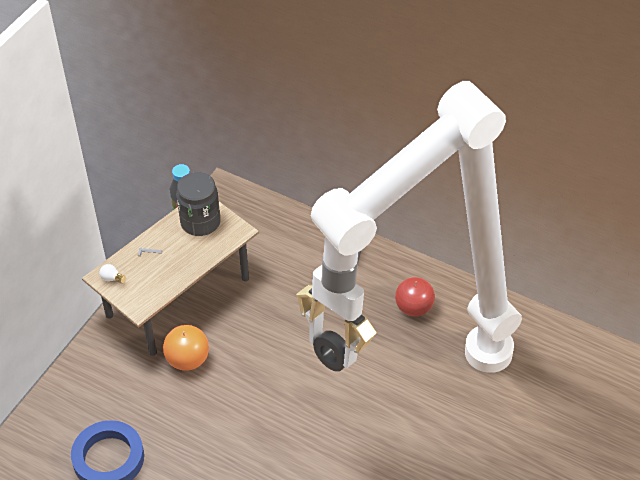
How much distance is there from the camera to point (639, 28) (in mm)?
3672

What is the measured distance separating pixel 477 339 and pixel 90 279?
65.5cm

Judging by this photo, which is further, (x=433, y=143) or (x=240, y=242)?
(x=240, y=242)

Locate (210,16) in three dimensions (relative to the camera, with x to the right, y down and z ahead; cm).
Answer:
(-31.5, -64.3, 372.9)

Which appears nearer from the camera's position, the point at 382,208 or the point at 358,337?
the point at 382,208

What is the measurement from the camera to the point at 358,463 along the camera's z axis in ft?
6.813

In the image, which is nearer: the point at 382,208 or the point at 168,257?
the point at 382,208

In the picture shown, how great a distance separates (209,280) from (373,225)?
2.219 feet

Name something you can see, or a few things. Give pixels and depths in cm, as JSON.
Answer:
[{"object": "bulb", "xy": [111, 274], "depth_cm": 214.8}]

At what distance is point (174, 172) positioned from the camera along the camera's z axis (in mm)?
2284

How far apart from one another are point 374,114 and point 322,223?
179.1cm

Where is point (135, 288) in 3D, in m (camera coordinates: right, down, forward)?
(-0.307, 0.081, 2.157)

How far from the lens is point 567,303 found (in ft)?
10.022

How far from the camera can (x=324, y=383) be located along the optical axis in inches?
85.64

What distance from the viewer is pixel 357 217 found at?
168.6 centimetres

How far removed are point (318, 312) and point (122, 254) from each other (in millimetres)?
478

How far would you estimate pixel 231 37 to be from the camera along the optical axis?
144.49 inches

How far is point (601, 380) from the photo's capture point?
2.172 meters
